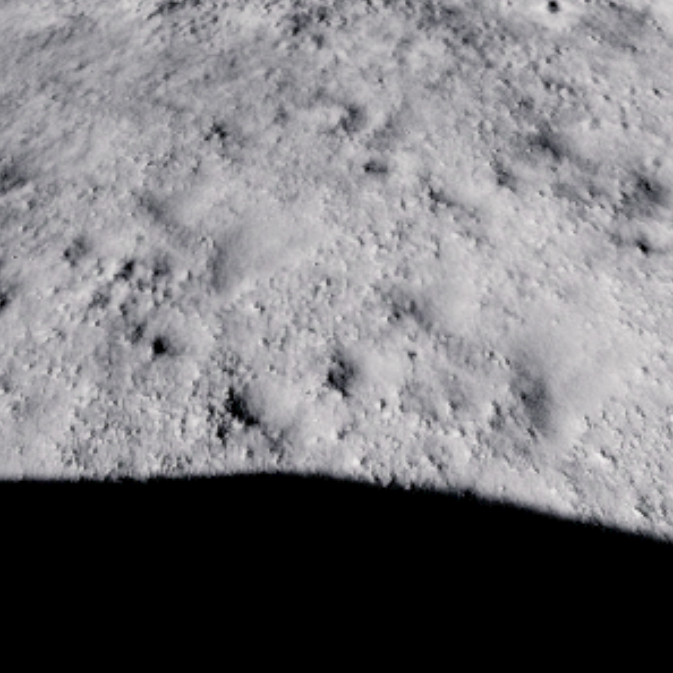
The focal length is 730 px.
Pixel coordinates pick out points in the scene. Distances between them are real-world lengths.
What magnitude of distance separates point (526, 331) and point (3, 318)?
5.90 m

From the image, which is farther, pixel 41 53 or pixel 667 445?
pixel 41 53

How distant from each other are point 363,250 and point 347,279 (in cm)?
58

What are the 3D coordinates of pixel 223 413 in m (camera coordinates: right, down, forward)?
(-1.07, 0.69, 7.58)

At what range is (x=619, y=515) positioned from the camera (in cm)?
631

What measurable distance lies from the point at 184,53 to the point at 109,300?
7609mm

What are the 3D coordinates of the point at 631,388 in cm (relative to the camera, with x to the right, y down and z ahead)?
(296, 50, 719)

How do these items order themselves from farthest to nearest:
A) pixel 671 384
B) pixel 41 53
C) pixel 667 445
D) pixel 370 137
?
pixel 41 53 > pixel 370 137 > pixel 671 384 > pixel 667 445

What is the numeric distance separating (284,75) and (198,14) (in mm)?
4564

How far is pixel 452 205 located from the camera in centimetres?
968

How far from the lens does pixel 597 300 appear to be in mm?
8100

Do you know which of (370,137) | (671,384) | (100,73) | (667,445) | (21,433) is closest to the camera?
(667,445)

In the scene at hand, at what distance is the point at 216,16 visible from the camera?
16150 millimetres

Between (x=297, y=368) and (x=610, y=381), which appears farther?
(x=297, y=368)

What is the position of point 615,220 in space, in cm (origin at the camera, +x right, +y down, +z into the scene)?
(367, -150, 907)

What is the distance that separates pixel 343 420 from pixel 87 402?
8.52 feet

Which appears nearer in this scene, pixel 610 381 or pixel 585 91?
pixel 610 381

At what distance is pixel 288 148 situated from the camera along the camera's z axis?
1117 cm

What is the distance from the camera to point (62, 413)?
7767 mm

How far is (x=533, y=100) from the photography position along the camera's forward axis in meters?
11.6

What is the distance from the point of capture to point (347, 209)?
9819 millimetres

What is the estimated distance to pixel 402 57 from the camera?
13.5 meters

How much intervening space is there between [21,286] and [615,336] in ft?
22.8
